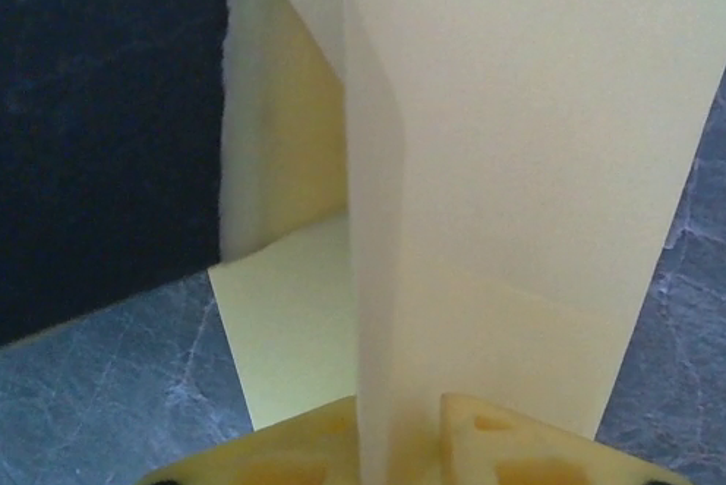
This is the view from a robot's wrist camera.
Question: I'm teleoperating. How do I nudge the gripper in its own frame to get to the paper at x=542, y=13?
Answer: Shift 0.026 m right, 0.057 m up and 0.049 m forward.

